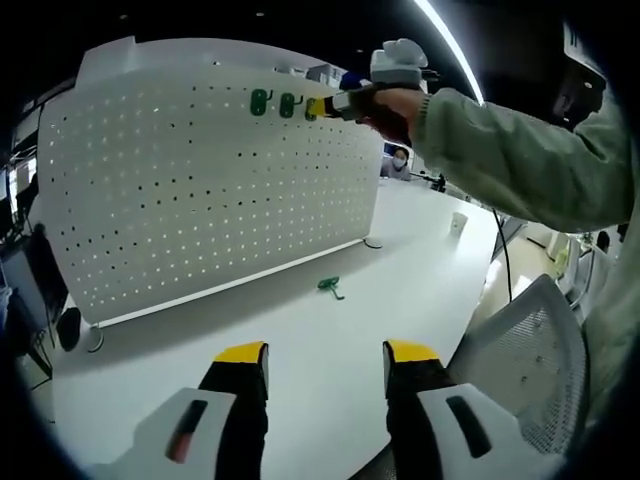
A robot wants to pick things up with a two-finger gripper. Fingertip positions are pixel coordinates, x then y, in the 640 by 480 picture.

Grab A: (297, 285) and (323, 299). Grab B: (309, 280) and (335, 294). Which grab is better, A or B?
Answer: B

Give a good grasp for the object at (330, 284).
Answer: [[309, 279], [347, 291]]

